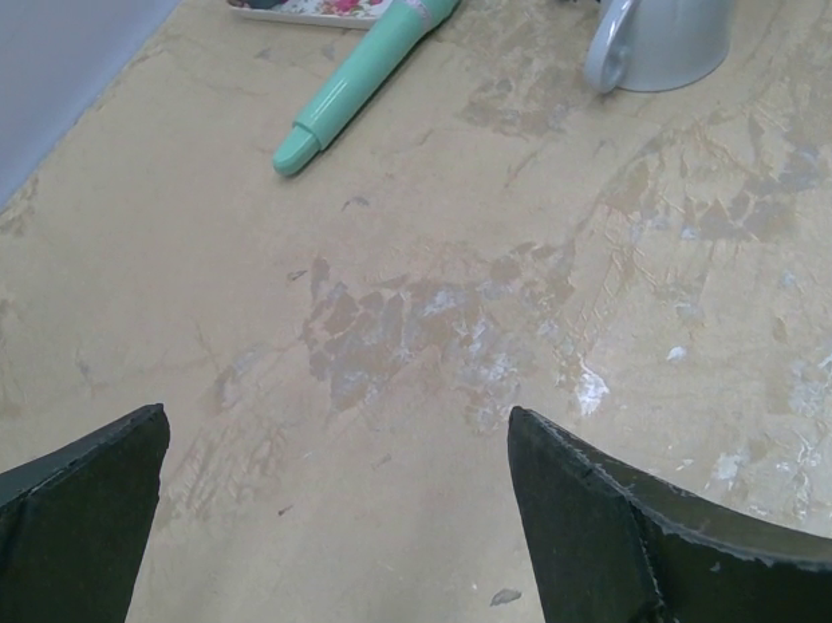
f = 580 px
Prompt: Because of the mug, which side of the frame is the risky lane, right or left?
Response: right

Prompt: Suppose the mug stays put and the gripper edges left from the camera's view. Does the gap between them shrink?
Response: no

